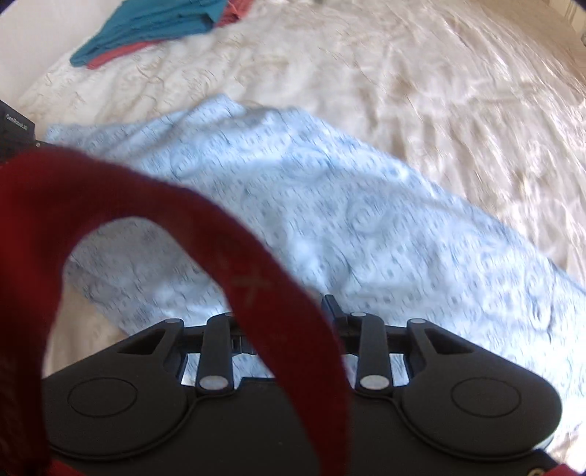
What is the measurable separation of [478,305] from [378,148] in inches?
5.54

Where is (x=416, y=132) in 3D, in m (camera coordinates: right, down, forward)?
(0.104, -0.095, 0.208)

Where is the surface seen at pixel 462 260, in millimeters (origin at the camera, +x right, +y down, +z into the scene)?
(107, 12, 152)

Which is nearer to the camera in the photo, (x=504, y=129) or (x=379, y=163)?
(x=379, y=163)

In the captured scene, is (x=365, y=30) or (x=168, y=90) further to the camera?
(x=365, y=30)

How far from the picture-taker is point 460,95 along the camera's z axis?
228mm

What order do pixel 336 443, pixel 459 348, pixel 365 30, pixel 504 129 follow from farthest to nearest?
pixel 365 30 → pixel 504 129 → pixel 459 348 → pixel 336 443

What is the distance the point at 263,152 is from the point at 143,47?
0.374 meters

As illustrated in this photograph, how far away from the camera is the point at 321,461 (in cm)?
3.6

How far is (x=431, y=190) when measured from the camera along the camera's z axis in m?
0.188

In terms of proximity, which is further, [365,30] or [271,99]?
[365,30]

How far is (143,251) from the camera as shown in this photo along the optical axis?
0.155 m

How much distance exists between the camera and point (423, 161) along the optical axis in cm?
19.8

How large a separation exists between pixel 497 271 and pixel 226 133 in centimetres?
22.3

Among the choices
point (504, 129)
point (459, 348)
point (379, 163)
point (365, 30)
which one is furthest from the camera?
point (365, 30)

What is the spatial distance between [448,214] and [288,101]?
16.5cm

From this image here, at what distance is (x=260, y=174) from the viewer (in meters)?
0.190

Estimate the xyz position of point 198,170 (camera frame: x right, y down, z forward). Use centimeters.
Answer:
(-7.3, -5.4, 19.1)

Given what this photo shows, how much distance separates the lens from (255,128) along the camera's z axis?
19.3cm

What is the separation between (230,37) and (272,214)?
0.281 m

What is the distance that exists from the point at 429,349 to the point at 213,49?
0.370 m

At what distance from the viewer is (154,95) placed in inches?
9.60

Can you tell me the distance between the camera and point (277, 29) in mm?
279
